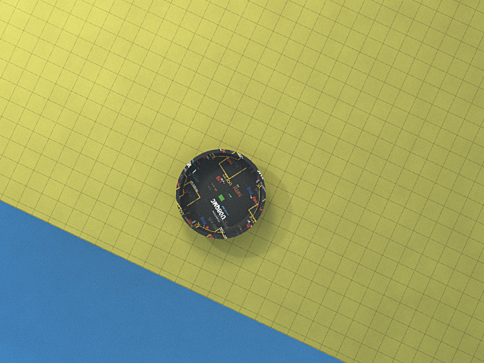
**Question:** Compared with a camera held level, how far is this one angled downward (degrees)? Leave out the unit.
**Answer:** 88

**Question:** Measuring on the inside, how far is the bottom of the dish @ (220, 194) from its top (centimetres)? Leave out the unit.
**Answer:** 2.3

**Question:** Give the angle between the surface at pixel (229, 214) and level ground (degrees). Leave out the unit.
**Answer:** 0

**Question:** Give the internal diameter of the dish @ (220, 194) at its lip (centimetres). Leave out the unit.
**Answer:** 12.9

